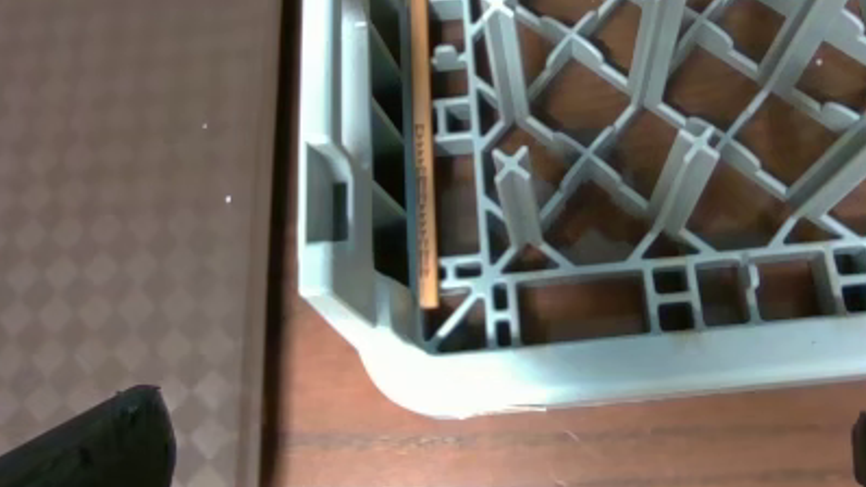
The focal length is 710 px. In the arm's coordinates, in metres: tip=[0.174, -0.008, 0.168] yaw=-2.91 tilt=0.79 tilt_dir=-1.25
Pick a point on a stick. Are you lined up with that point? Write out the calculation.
Stick: at (427, 242)
Going straight down, the gripper lands at: (549, 445)
Error right in the image ≈ -0.045 m
Error up in the image ≈ 0.074 m
Image right, in the arm's axes = (cos(yaw), sin(yaw)) = (cos(-2.91), sin(-2.91)) = (-0.973, -0.230)
Image up, in the arm's axes = (-sin(yaw), cos(yaw)) = (0.230, -0.973)
Move = error right × image right + error up × image up = -0.045 × (-0.973, -0.230) + 0.074 × (0.230, -0.973) = (0.061, -0.062) m
New position = tip + move = (0.174, -0.008) + (0.061, -0.062) = (0.235, -0.070) m
Distance to move = √(0.061² + (-0.062)²) = 0.087 m
Lined up (within 0.02 m)? 0.087 ≥ 0.02, so no
